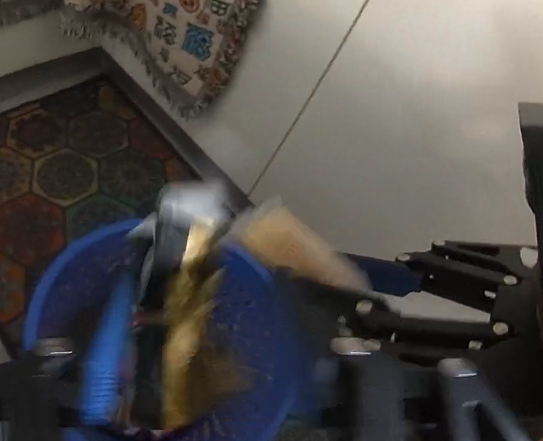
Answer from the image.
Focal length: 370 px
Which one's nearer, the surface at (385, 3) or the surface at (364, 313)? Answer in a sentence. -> I'd say the surface at (364, 313).
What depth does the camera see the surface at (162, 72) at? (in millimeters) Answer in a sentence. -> I'd estimate 537 mm.
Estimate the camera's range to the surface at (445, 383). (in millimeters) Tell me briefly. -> Maybe 77 mm.
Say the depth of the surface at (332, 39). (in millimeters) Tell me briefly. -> Around 400 mm.
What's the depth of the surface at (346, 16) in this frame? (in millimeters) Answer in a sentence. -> It's about 373 mm away.
